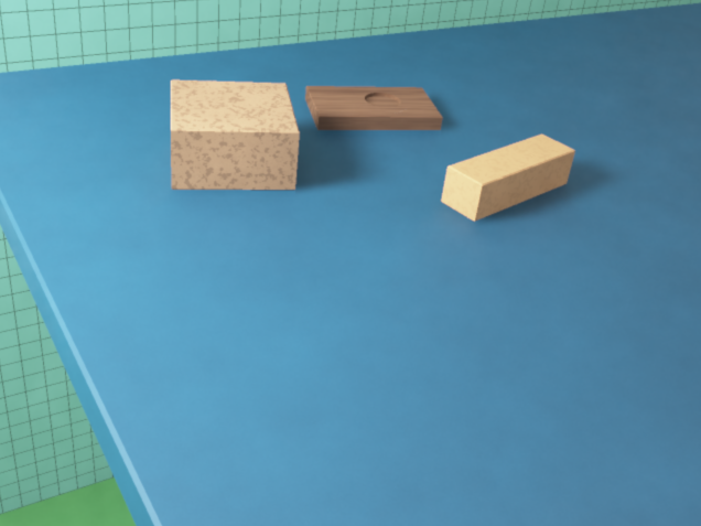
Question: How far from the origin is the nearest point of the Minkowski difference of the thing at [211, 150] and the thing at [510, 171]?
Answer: approximately 9.3 cm

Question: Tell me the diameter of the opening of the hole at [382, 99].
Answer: approximately 2.8 cm

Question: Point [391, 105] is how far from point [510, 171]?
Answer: approximately 14.7 cm

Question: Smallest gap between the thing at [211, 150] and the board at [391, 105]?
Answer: approximately 3.0 cm

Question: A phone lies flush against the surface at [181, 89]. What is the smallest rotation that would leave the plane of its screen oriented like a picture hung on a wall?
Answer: approximately 90 deg

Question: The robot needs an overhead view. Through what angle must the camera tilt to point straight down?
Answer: approximately 57 deg

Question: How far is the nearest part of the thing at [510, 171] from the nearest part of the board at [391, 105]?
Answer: approximately 7.7 cm

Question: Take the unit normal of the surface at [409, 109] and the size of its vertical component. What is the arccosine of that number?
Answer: approximately 0 deg

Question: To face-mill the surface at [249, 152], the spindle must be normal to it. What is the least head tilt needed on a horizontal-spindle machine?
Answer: approximately 0 deg

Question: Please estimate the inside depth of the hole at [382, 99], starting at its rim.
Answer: approximately 0.3 cm

